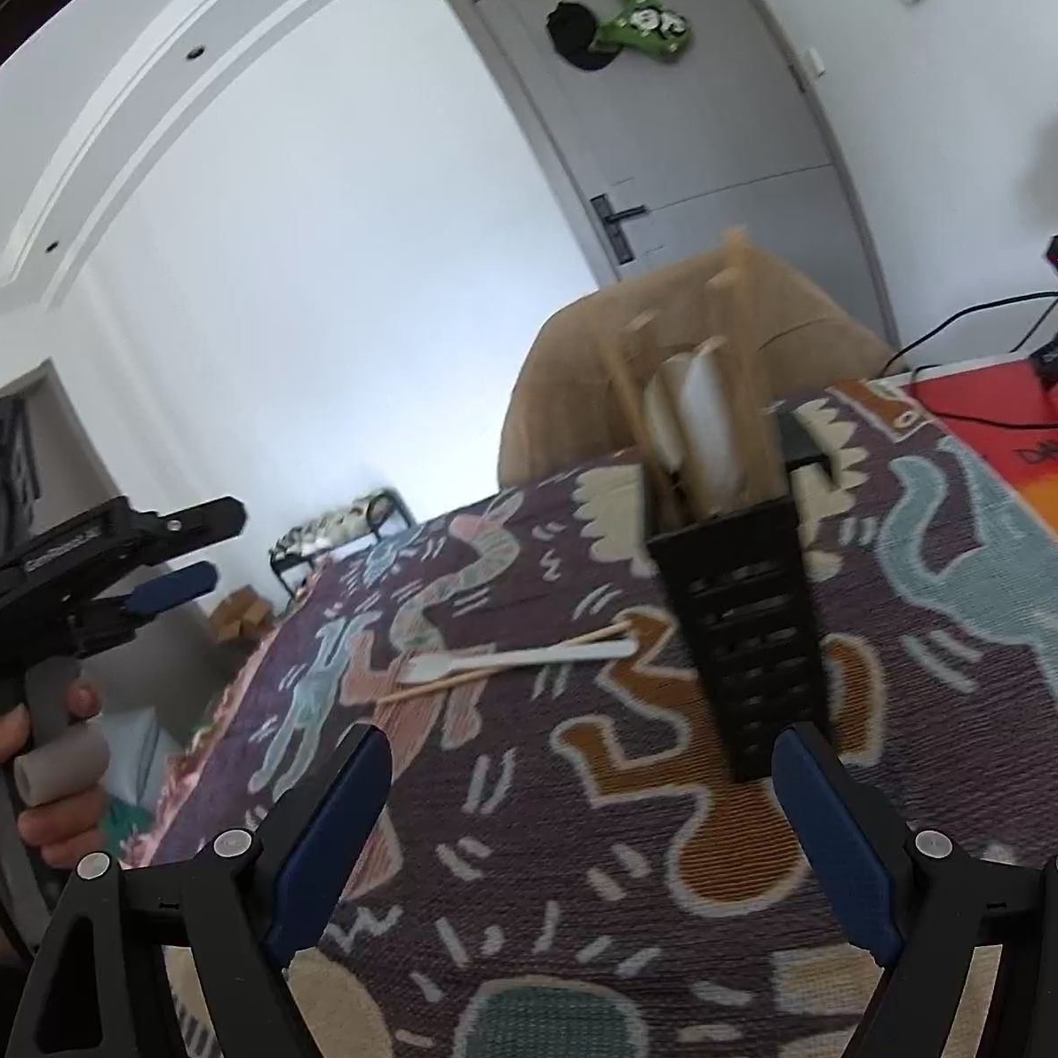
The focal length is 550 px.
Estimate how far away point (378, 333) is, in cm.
165.6
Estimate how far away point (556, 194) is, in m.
1.33
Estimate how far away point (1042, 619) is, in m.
0.19
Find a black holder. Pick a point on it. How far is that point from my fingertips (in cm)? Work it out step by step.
Where the fingertips would meet: at (584, 735), depth ~ 12.9 cm
Black holder: at (741, 612), depth ~ 16.1 cm
Ahead = object depth - fingertip depth = 16.1 - 12.9 = 3.2 cm
Right of the fingertips ~ 4.8 cm
Down from the fingertips ~ -2.8 cm
Distance = sqrt(ahead**2 + right**2 + down**2) = sqrt(3.2**2 + 4.8**2 + (-2.8)**2) = 6.4 cm
